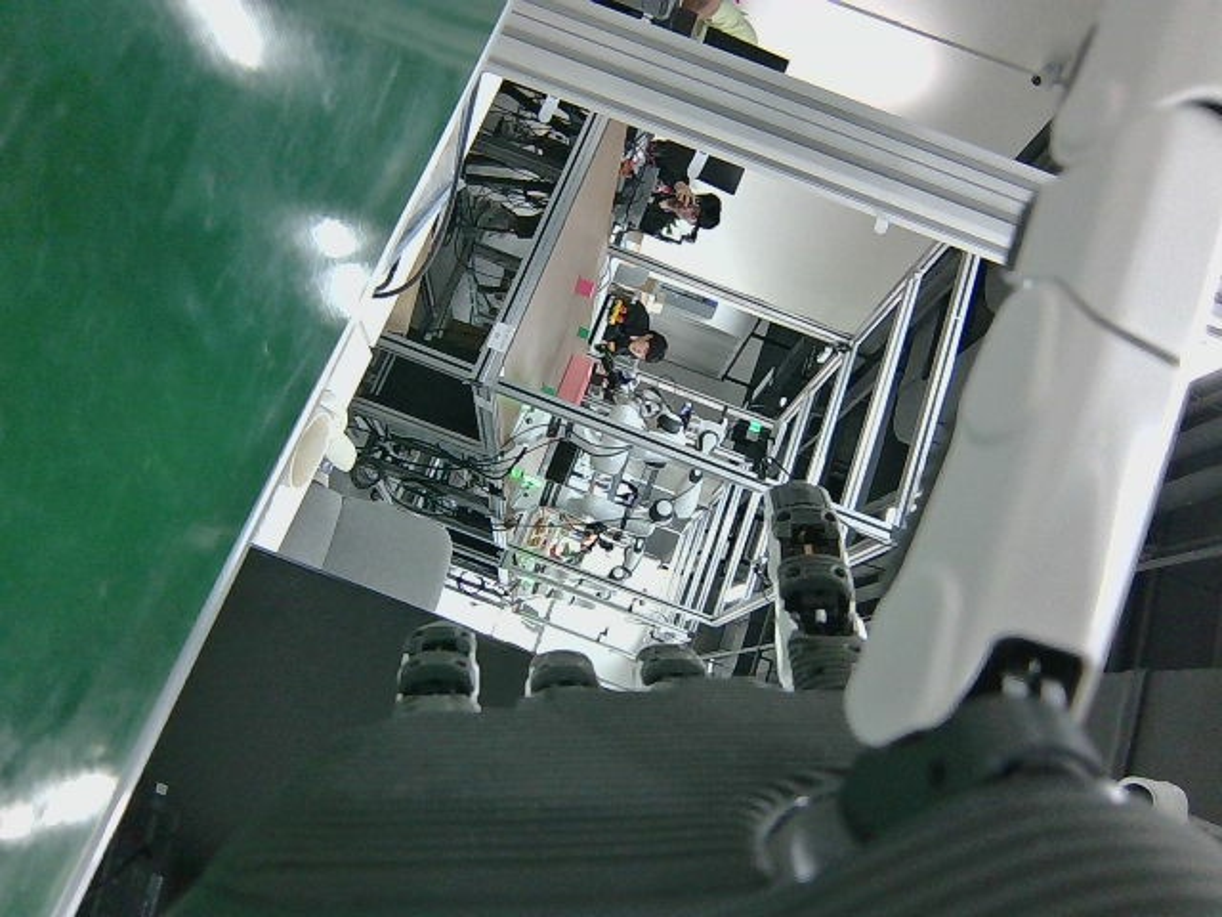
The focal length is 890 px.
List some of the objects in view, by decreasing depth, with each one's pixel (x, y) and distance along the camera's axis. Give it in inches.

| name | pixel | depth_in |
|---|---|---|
| gray chair | [386, 549] | 71.9 |
| aluminum frame | [965, 195] | 23.0 |

